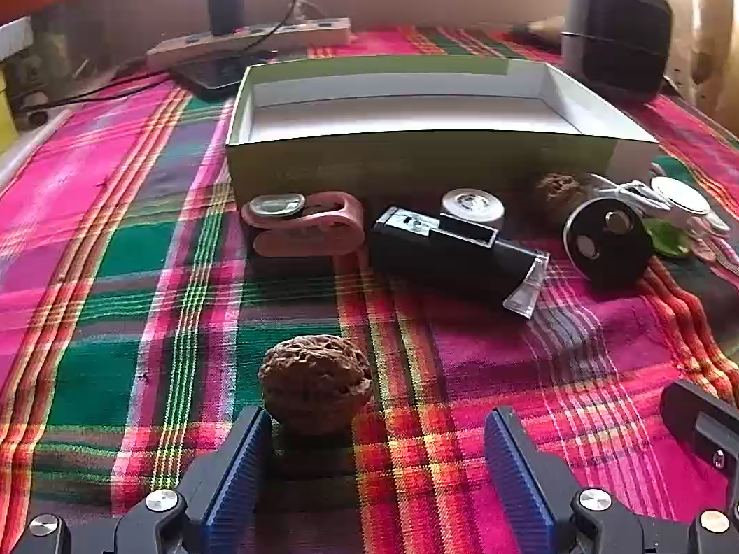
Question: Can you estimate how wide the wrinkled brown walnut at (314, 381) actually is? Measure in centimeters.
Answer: roughly 3 cm

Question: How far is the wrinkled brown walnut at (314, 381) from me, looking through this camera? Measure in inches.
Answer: The depth is 4 in.

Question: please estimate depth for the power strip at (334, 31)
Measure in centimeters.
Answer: Roughly 43 cm.

